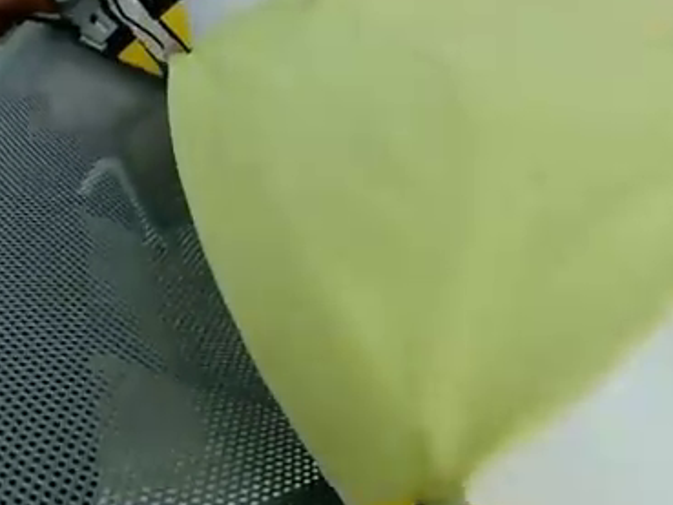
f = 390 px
- depth reading for the yellow garment near <462, 185>: 15 cm
- point <544, 90> camera distance: 15 cm
- point <652, 75> to the yellow garment near <462, 185> straight line: 13 cm
- point <336, 39> → point <258, 276> length: 16 cm
- point <258, 276> distance from viewpoint: 16 cm
- point <460, 400> observed depth: 11 cm
- proximity winner point <336, 39> vs point <600, 73>: point <600, 73>
